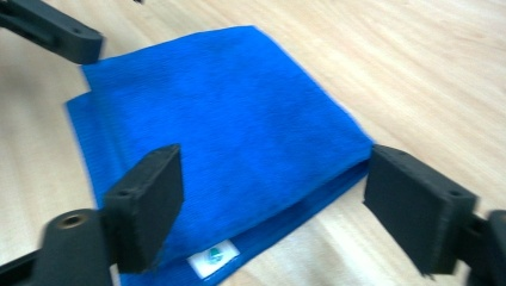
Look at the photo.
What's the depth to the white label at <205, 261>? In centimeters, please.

Roughly 12.9cm from the viewpoint.

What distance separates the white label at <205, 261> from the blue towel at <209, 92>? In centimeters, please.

About 10.5cm apart.

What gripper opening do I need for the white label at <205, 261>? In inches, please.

0.4in, roughly.

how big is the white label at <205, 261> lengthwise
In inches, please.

It's about 0.9in long.

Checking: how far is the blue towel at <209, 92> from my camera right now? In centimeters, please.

17.7cm.

